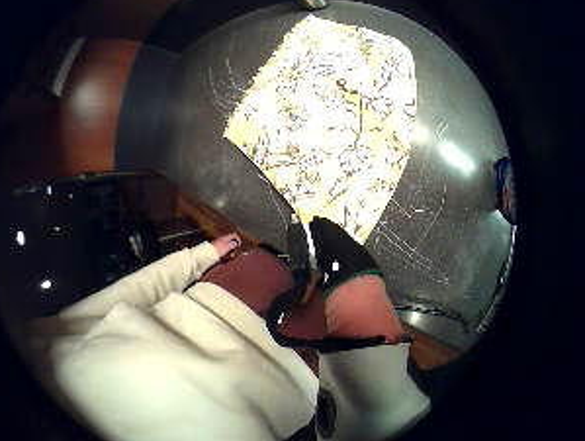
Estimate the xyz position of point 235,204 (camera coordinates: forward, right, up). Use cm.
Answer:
(33.0, -12.9, 3.6)

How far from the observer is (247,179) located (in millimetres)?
303

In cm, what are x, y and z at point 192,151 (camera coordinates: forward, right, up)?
(35.5, -28.5, 20.5)

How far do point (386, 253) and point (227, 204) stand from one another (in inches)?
13.44

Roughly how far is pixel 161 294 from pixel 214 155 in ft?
1.295

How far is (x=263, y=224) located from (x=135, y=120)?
28.48 inches

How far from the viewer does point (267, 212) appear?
0.304 m

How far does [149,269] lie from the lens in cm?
28.0

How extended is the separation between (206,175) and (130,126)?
516mm

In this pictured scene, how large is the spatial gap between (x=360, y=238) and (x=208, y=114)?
454 mm

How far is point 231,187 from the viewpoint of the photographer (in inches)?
12.76

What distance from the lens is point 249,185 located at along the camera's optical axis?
305mm

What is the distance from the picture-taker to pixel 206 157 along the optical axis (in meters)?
0.338

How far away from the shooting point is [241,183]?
31.1 cm

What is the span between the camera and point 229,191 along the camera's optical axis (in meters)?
0.329

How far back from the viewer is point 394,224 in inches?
8.89

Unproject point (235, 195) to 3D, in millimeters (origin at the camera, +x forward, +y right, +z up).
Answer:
(325, -127, 58)
